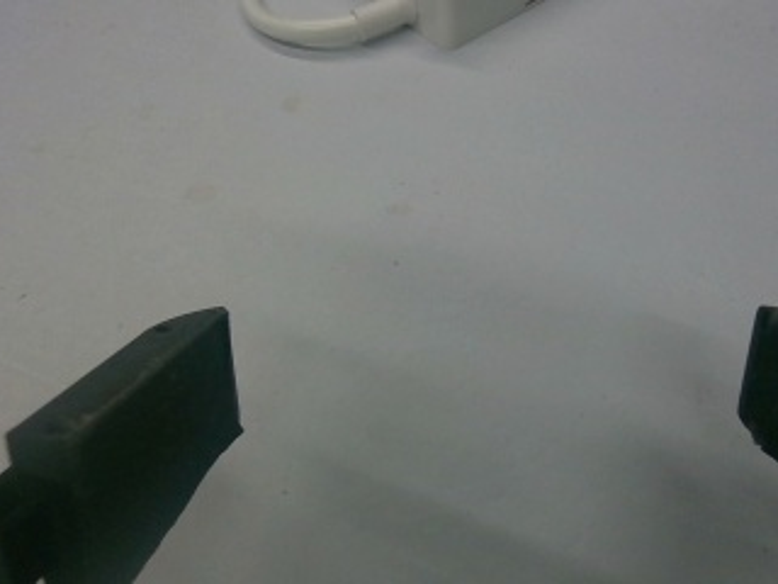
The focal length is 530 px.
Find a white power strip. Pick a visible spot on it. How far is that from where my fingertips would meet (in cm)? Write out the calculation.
Where the fingertips would meet: at (478, 332), depth ~ 11.2 cm
White power strip: at (460, 27), depth ~ 17.9 cm
Forward = object depth - fingertip depth = 17.9 - 11.2 = 6.7 cm
Right of the fingertips ~ 0.0 cm
Down from the fingertips ~ -9.9 cm
Distance = sqrt(forward**2 + right**2 + down**2) = sqrt(6.7**2 + 0.0**2 + (-9.9)**2) = 12.0 cm
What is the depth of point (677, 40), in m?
0.183
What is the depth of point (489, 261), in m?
0.138
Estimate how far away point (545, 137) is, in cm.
16.1
